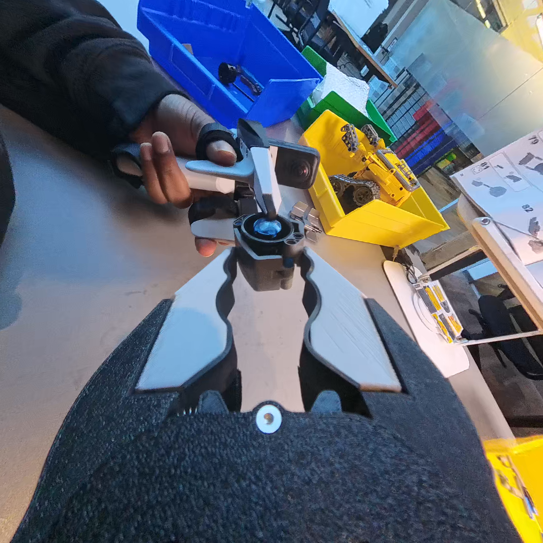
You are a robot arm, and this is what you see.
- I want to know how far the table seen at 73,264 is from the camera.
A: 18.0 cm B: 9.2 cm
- A
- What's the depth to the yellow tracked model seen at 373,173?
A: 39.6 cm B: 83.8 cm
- A
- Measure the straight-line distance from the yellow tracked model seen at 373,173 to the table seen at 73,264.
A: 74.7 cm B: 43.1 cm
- B
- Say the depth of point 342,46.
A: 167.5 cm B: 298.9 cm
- B
